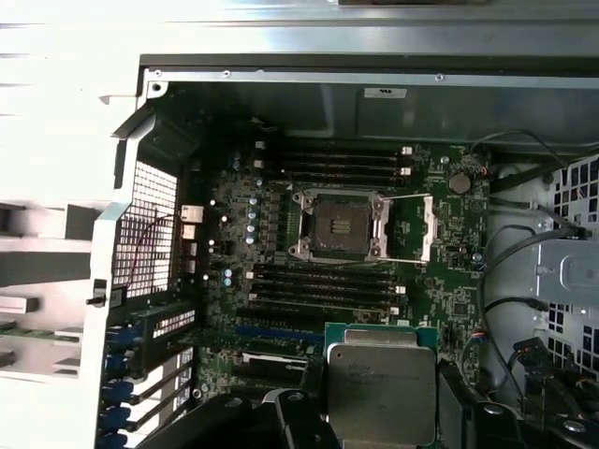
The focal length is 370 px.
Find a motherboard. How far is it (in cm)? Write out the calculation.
Position in the image: (316, 233)
Edge pixels: (184, 269), (482, 269)
Size in the image = 482 − 184 = 298 px
True size ≈ 29.2 cm
Depth = focal length × true size / size in the image = 370 × 29.2 / 298 = 36.3 cm
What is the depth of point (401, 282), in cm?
35.4
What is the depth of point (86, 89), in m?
0.44
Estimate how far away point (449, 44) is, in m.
0.38
